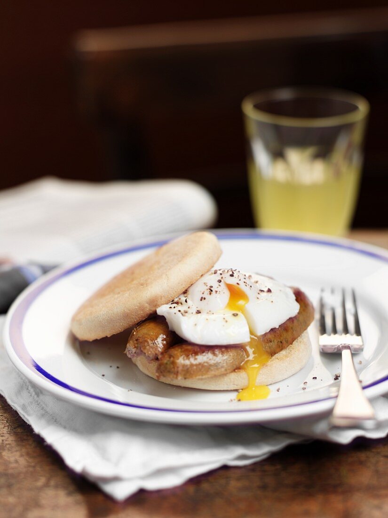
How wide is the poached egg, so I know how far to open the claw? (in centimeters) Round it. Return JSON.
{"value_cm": 7}
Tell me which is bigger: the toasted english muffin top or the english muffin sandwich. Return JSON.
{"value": "english muffin sandwich"}
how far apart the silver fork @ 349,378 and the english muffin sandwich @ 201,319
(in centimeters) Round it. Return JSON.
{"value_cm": 9}
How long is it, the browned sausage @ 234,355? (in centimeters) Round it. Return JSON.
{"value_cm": 9}
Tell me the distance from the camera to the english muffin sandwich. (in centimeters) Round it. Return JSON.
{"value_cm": 50}
